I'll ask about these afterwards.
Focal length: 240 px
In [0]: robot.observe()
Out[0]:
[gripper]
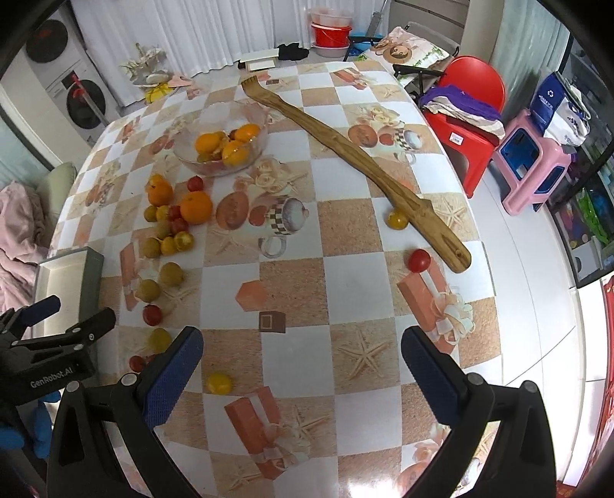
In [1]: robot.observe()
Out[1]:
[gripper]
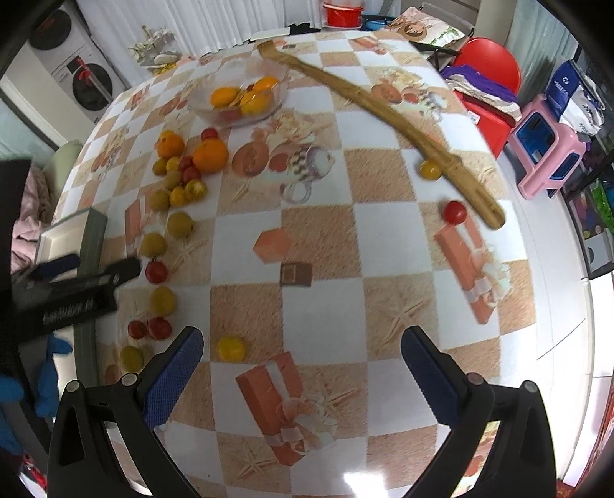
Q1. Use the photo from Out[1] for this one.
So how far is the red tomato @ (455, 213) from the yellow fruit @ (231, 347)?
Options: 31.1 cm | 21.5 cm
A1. 21.5 cm

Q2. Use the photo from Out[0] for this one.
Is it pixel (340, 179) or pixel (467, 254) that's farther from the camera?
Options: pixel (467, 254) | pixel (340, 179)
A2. pixel (340, 179)

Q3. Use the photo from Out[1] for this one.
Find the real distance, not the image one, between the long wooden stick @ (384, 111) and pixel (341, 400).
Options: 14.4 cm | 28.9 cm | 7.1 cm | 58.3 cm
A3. 28.9 cm

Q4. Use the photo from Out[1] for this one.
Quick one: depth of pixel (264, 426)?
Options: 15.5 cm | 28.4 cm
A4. 15.5 cm

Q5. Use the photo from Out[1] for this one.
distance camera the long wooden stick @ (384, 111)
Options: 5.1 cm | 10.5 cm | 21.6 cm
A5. 21.6 cm

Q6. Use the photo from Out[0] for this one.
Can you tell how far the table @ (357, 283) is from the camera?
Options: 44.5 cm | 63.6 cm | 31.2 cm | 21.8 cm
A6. 21.8 cm

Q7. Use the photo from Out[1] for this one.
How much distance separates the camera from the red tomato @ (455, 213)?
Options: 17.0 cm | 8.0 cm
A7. 17.0 cm

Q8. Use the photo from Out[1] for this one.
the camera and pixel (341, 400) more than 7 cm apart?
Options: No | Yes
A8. Yes

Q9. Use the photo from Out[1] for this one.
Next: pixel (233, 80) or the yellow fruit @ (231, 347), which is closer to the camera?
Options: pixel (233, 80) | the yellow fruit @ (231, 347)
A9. the yellow fruit @ (231, 347)

